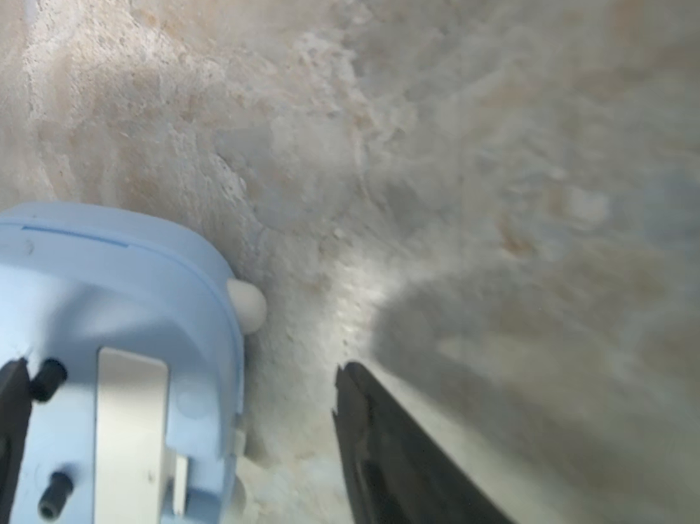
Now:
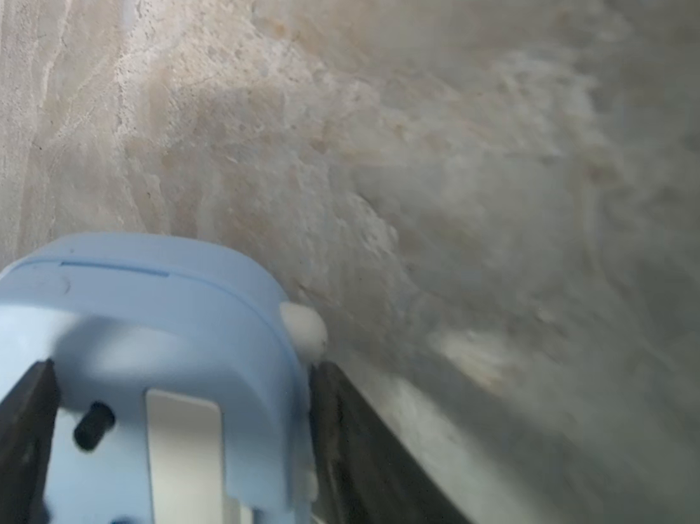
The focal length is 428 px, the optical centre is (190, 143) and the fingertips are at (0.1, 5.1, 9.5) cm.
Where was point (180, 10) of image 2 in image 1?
[73, 3]
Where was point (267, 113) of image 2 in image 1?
[148, 92]
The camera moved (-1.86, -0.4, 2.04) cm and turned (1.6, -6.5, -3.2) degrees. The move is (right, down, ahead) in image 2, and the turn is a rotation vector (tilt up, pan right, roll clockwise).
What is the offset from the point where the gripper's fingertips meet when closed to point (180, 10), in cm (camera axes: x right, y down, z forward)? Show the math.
Same point in image 1: (73, 3)
Lens distortion: small
Without the rotation = (73, 3) rotated by (-1.6, 6.5, 3.2) degrees = (132, 14)
Parallax in x = 132 − 180 = -48 px
Pixels from centre = 132 − 190 = -58 px
Depth = (focal length × move right − pixels from centre × move ahead) / parallax = (428 × (-1.86) − (-58) × 2.04) / (-48) = (-796.08 − (-118.32)) / (-48) = -677.76 / (-48) = 14.1 cm
Right of the camera ≈ -0.3 cm
Down from the camera ≈ -4.1 cm
From the fingertips = (right, down, depth) − fingertips = (-0.3, -4.1, 14.1) − (0.1, 5.1, 9.5) = (-0.4, -9.2, 4.6) cm
Would the fingertips close on that exact spot? no
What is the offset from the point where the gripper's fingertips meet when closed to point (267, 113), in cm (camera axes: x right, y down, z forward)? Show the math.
Same point in image 1: (148, 92)
Lens distortion: small
Without the rotation = (148, 92) rotated by (-1.6, 6.5, 3.2) degrees = (199, 103)
Parallax in x = 199 − 267 = -68 px
Pixels from centre = 199 − 190 = 9 px
Depth = (focal length × move right − pixels from centre × move ahead) / parallax = (428 × (-1.86) − 9 × 2.04) / (-68) = (-796.08 − 18.36) / (-68) = -814.44 / (-68) = 12.0 cm
Right of the camera = (x − centre x) × depth / focal length = (267 − 190) × 12.0 / 428 = 2.2 cm
Down from the camera = (y − centre y) × depth / focal length = (113 − 143) × 12.0 / 428 = -0.8 cm
From the fingertips = (right, down, depth) − fingertips = (2.2, -0.8, 12.0) − (0.1, 5.1, 9.5) = (2.1, -5.9, 2.5) cm
Would the fingertips close on that exact spot? no
